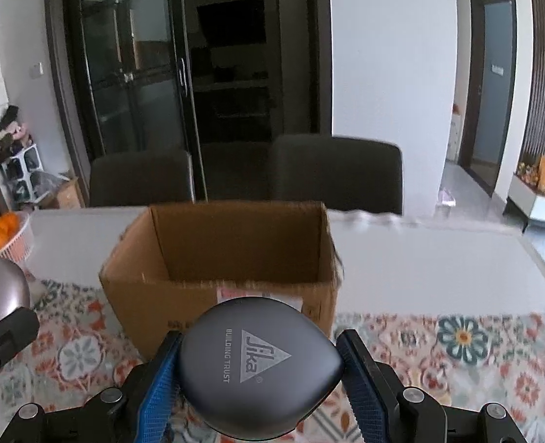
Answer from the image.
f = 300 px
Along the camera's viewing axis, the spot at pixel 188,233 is 40.3 cm out.
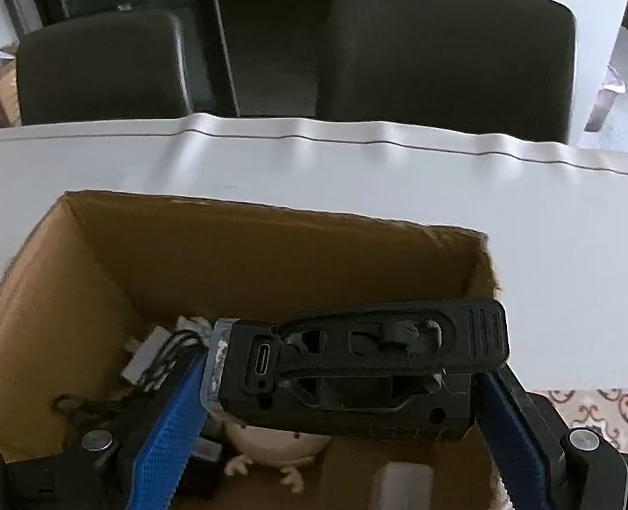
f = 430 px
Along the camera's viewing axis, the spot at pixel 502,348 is 8.4 cm out.
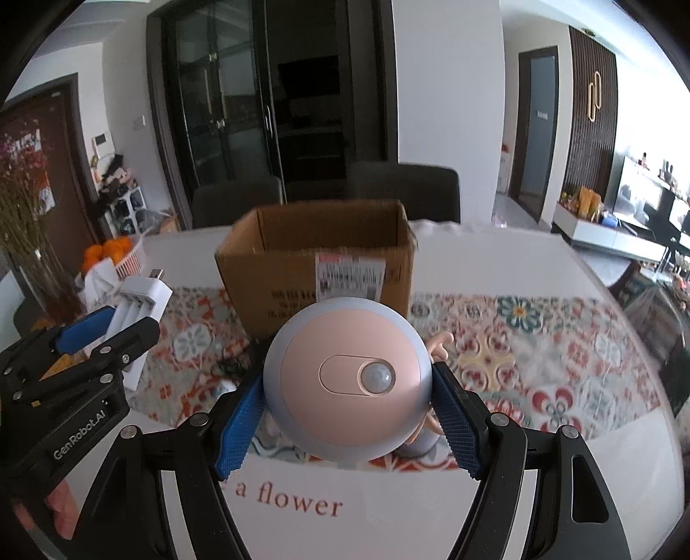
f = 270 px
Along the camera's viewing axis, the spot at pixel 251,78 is 111.8 cm out.
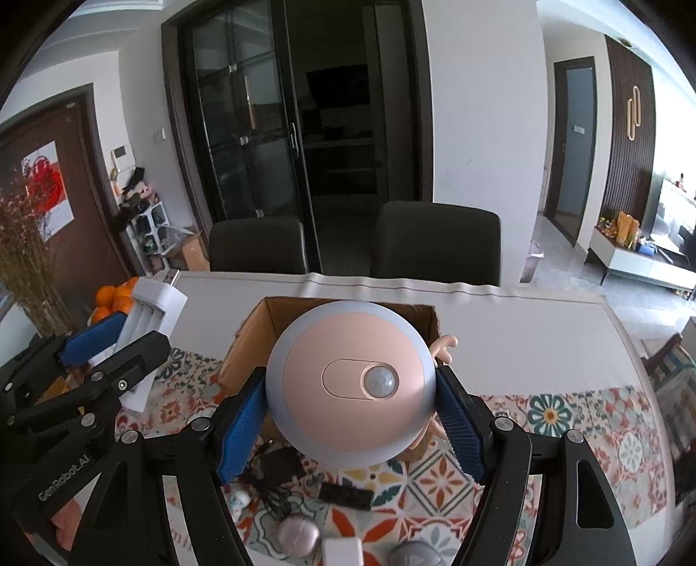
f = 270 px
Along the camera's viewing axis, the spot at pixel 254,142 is 136.4 cm out.
